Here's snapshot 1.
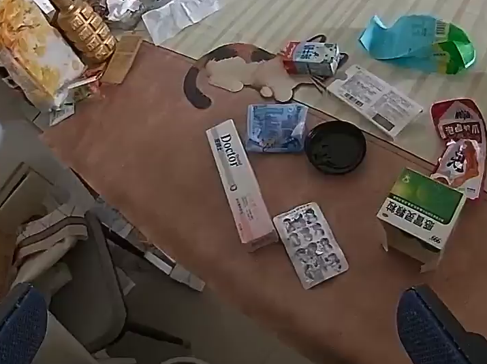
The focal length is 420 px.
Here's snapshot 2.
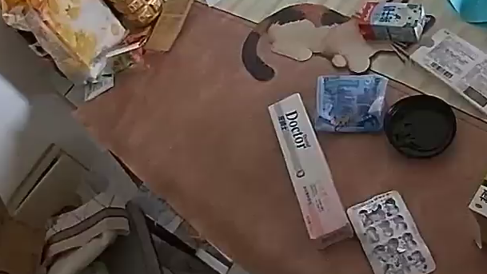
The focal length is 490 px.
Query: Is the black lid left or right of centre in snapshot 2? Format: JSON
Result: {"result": "right"}
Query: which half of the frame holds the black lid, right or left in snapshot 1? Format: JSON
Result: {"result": "right"}
